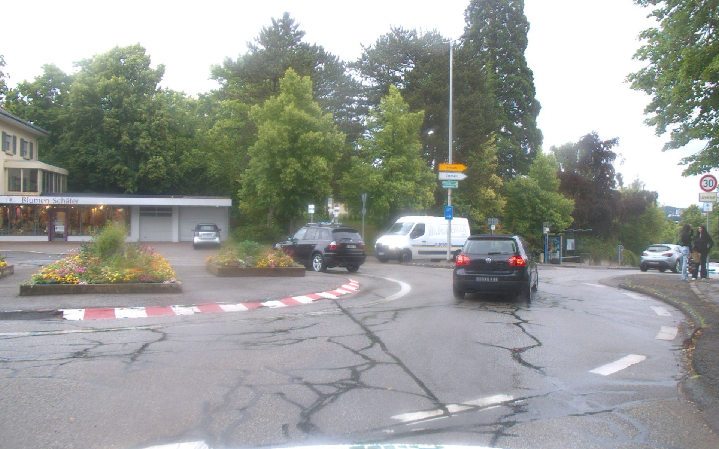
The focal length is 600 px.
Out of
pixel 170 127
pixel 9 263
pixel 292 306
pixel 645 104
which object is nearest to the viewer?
pixel 292 306

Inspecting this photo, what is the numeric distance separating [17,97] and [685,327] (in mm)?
64581

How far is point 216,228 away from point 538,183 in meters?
27.6

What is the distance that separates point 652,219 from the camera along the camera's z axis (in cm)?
6440

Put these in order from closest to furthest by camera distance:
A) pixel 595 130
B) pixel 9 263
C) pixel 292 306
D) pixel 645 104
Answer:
pixel 292 306
pixel 645 104
pixel 9 263
pixel 595 130

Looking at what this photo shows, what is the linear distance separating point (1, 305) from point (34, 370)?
5.14m

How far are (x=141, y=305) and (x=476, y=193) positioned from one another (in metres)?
36.4

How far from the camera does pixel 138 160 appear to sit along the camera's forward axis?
6005 cm

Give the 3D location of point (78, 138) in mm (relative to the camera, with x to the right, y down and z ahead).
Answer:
(-26862, -7367, 56569)

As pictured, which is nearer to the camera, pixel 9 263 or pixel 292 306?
pixel 292 306

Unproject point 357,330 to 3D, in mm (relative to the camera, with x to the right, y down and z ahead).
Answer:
(-119, 1615, 9303)

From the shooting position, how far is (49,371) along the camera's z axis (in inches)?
252

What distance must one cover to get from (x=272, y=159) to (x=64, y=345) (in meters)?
28.0

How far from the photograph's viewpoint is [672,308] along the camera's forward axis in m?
12.3

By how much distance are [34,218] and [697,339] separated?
44145 mm

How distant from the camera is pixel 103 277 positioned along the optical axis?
12664 millimetres

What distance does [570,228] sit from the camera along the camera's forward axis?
56.4 m

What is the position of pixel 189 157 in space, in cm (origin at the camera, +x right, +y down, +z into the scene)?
(-1726, -592, 5936)

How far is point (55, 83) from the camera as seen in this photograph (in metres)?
62.2

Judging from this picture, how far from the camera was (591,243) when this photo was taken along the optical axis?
185 ft

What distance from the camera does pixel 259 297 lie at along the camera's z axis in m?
12.5

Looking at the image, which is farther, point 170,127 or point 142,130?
point 170,127
